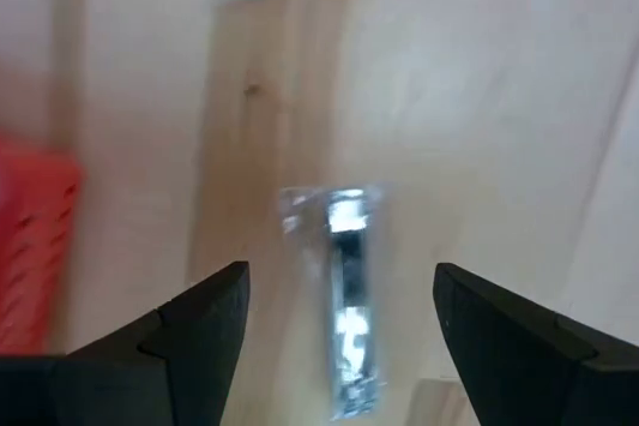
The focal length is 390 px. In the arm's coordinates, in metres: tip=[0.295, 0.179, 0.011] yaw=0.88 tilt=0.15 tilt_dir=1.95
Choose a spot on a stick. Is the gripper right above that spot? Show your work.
Stick: pixel (349, 299)
Going straight down, the gripper lands at: (332, 251)
Gap right in the picture ≈ 0.007 m
Gap up in the picture ≈ -0.018 m
Picture right, in the arm's axes = (cos(yaw), sin(yaw)) = (cos(0.88), sin(0.88)) = (0.637, 0.771)
Picture up, in the arm's axes = (-sin(yaw), cos(yaw)) = (-0.771, 0.637)
Move = gap right · picture right + gap up · picture up = 0.007 · (0.637, 0.771) + (-0.018) · (-0.771, 0.637) = (0.018, -0.006) m
New position = tip + move = (0.295, 0.179) + (0.018, -0.006) = (0.313, 0.173) m
Length of the move = √(0.018² + (-0.006)²) = 0.019 m
Lined up (within 0.02 m)? 0.019 < 0.02, so yes
